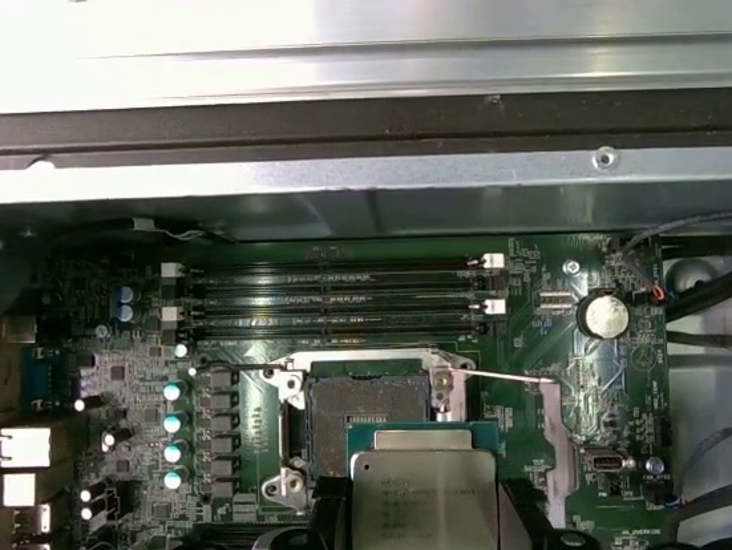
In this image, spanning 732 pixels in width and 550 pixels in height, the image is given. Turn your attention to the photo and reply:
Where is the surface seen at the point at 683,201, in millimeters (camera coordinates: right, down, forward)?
(113, -26, 182)

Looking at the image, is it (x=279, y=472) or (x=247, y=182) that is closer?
(x=247, y=182)

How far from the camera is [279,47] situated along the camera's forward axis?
287 mm

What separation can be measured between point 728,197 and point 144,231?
232 mm

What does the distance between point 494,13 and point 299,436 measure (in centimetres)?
24.1

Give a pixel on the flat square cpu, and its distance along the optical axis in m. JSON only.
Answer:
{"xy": [421, 514], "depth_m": 0.151}

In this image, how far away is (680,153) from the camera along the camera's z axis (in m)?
0.10

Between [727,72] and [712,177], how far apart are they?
226 millimetres

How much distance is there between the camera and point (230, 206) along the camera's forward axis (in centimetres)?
19.3

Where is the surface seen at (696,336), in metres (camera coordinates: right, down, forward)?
(0.165, 0.031, 0.255)

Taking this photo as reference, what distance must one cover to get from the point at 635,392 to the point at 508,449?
66 millimetres

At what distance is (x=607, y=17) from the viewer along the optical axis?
10.81 inches

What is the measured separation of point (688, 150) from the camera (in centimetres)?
10.2

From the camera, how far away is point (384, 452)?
6.09 inches

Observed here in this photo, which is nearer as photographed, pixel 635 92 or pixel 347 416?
pixel 635 92

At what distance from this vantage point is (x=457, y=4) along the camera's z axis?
0.28m

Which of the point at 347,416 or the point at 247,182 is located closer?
the point at 247,182

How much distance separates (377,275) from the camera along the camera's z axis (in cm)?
25.2
